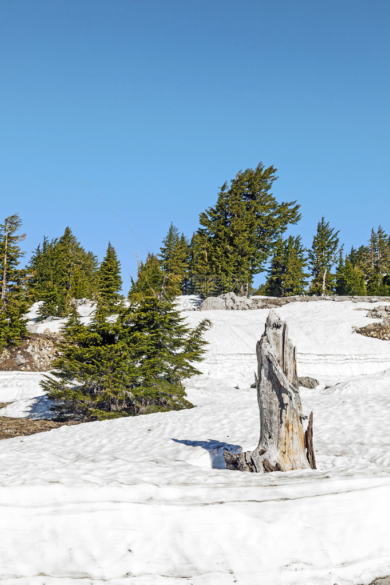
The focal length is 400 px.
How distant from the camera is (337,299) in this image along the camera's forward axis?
37.9m

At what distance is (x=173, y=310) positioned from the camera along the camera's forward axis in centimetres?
1603

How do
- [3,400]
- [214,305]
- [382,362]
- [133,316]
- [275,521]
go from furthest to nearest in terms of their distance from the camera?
[214,305], [382,362], [3,400], [133,316], [275,521]

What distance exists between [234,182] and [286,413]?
42.6 meters

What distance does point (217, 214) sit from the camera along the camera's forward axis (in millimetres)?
45969

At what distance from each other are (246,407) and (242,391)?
461 centimetres

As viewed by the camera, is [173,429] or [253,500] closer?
[253,500]

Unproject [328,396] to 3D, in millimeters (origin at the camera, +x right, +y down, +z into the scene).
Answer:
(5424, 4228, 16062)

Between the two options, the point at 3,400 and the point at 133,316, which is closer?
the point at 133,316

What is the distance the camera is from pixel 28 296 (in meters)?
37.6

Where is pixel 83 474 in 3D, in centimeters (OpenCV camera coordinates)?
(-168, 275, 596)

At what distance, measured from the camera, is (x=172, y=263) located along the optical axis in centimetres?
5369

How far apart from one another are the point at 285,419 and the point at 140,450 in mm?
4180

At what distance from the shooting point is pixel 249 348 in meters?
25.7

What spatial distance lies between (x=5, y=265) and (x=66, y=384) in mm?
16998

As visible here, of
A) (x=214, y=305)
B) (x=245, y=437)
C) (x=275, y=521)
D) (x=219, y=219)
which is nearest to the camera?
(x=275, y=521)

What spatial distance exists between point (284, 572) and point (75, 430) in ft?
30.4

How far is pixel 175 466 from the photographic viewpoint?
23.7 feet

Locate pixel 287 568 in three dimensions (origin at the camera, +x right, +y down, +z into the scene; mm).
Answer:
(1046, 3108, 4449)

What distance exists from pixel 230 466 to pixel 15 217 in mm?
27515

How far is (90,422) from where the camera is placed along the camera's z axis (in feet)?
44.0

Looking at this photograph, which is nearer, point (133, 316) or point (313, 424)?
point (313, 424)

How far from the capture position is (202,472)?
263 inches
